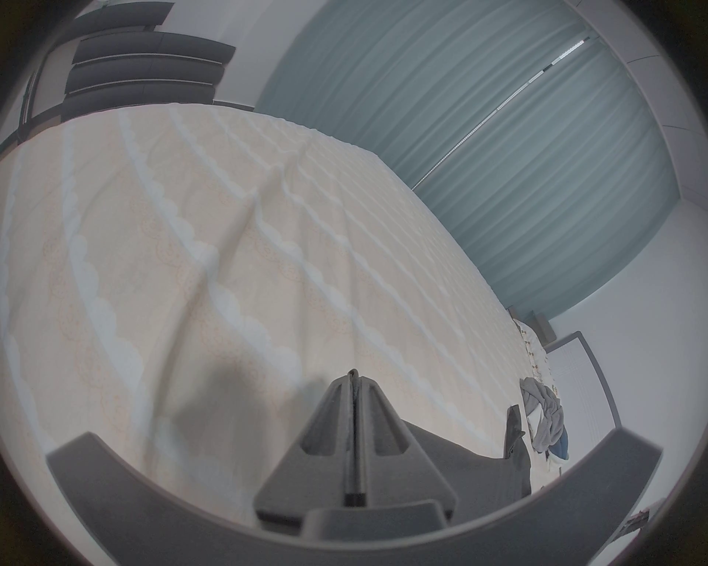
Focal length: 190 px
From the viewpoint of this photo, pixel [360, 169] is 52 centimeters away.
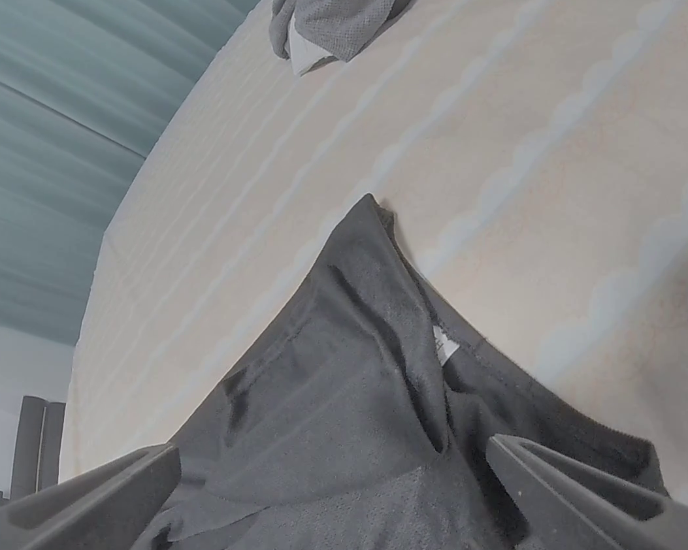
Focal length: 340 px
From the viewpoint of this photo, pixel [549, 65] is 16 centimeters away.
